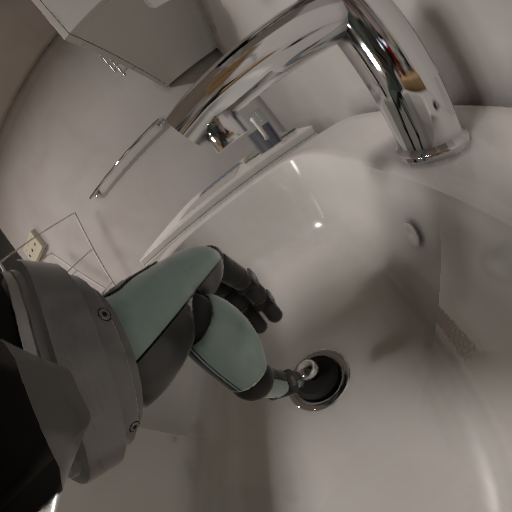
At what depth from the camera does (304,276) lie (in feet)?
1.099

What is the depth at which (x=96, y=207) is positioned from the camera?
3.899ft

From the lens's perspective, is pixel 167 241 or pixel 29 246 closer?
pixel 167 241

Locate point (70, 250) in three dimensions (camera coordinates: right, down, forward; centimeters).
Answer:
(-132.0, -3.9, 131.1)

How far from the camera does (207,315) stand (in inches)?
3.41

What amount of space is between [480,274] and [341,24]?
13.3cm

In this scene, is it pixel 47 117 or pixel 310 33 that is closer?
pixel 310 33

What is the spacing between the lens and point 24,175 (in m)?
1.018

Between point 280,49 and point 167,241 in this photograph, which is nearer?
point 280,49

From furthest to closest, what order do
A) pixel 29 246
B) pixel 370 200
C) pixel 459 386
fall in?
pixel 29 246
pixel 370 200
pixel 459 386

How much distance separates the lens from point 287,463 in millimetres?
145

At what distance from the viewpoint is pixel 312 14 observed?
63mm

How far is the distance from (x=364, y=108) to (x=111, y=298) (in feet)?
1.322

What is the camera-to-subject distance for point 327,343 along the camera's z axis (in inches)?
8.91

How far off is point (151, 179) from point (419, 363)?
4.317 ft

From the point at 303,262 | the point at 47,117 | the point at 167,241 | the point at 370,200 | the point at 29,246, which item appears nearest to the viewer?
the point at 370,200

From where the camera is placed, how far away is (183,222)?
541 millimetres

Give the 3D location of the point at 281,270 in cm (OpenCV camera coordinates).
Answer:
(4.1, 2.3, 37.8)

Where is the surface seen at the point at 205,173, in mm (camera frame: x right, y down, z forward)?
(-261, -426, 1146)

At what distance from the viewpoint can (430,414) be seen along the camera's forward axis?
106 mm

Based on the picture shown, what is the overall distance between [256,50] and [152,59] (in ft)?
2.963

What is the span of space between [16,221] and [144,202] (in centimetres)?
128.7

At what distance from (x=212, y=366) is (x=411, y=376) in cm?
15.7
